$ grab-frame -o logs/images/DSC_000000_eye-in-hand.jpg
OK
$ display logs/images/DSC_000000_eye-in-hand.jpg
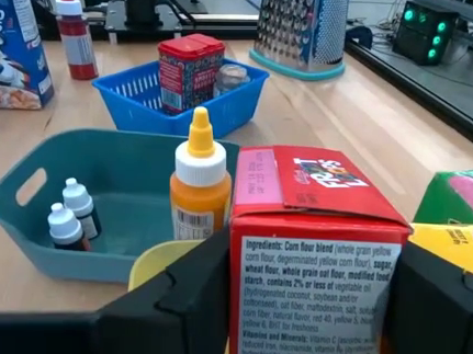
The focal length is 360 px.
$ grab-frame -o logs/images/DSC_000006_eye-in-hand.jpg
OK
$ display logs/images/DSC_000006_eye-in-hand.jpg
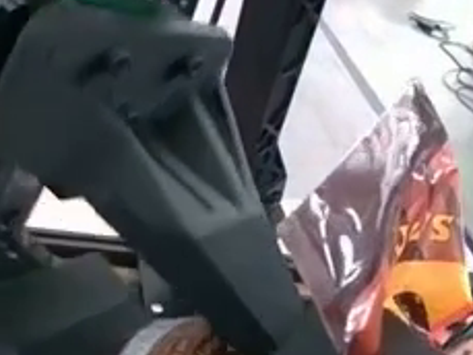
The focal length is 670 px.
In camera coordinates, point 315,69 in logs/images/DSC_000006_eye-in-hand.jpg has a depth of 334 centimeters.
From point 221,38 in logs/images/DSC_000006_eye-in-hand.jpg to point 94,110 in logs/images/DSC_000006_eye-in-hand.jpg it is 4 centimeters.
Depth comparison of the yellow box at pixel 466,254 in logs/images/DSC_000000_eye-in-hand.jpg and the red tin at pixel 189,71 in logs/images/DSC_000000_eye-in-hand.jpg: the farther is the red tin.
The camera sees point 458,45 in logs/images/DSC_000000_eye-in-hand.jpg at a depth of 339 centimeters.
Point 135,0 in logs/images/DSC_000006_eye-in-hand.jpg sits 14 centimeters from the camera.
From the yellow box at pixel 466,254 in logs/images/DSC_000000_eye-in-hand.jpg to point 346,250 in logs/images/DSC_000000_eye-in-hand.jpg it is 5 centimeters.
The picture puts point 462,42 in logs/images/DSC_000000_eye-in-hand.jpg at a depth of 327 centimeters.
